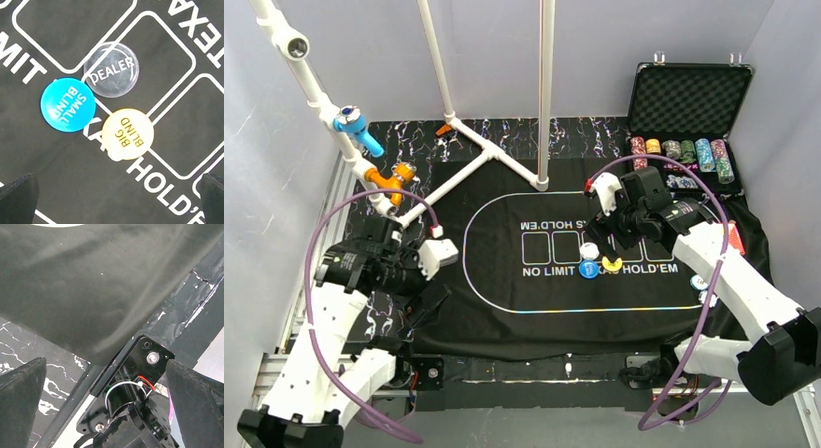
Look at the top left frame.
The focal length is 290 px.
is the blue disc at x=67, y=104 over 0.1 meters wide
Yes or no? no
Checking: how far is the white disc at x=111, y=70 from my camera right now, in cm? 26.7 centimeters
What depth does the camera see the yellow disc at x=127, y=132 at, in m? 0.283 meters
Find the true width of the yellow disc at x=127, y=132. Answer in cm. 5.1 centimeters
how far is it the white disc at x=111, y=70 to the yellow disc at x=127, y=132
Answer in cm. 6.0 centimeters
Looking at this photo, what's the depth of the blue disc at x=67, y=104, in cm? 26.9 centimeters
